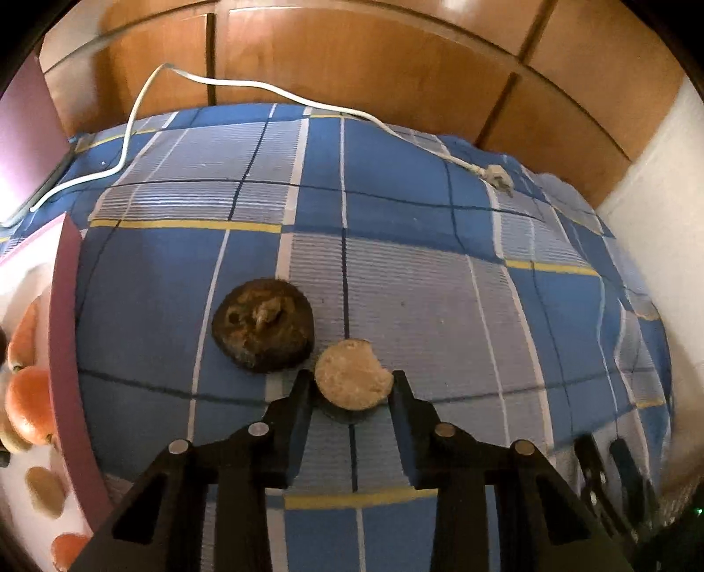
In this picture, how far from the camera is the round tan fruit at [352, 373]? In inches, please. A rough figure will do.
around 4 inches

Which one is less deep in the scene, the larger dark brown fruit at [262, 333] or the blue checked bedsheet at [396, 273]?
the larger dark brown fruit

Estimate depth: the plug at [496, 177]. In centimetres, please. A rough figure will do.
around 23 centimetres

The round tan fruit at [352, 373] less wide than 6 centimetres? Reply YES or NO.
YES

